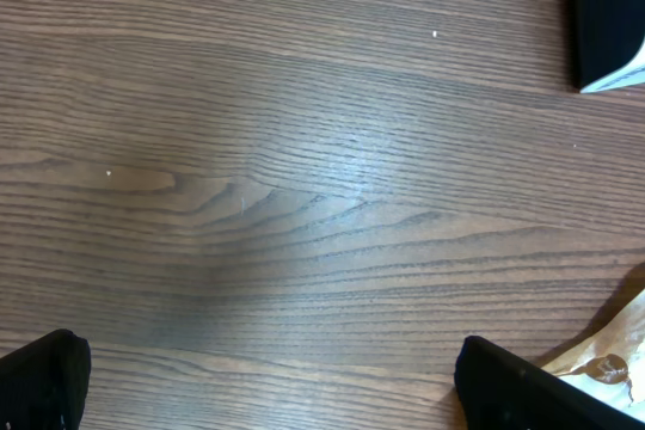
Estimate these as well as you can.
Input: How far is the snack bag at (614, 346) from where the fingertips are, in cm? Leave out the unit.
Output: 29.4
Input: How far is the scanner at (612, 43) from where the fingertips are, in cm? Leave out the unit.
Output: 28.4
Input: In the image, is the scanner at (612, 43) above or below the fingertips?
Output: above
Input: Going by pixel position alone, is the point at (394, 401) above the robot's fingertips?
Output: no
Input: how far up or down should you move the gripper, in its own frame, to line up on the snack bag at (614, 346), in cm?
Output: 12.3 down
